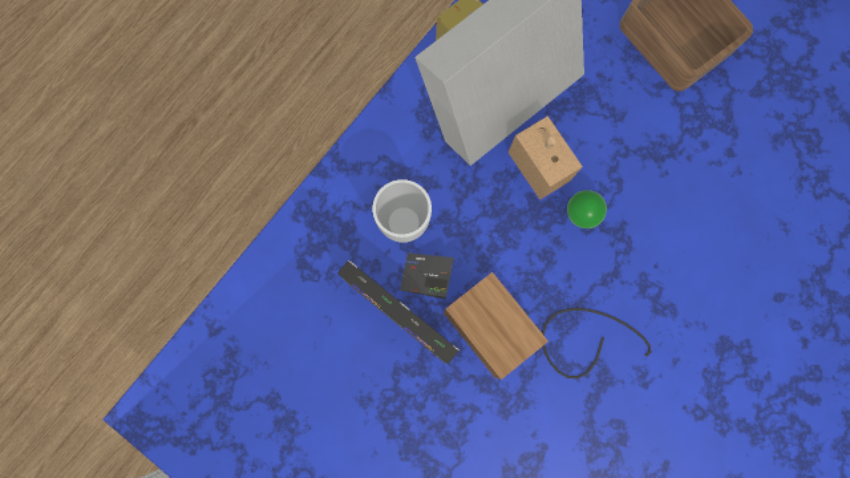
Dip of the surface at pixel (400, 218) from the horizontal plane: 1 degree
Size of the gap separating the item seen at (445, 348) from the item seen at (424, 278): 1.4 centimetres
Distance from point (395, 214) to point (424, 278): 8.2 centimetres
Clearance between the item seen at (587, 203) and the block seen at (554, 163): 1.7 centimetres
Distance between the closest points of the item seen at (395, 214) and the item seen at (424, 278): 1.5 centimetres
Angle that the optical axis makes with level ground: 80 degrees
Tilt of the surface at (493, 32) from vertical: 69 degrees
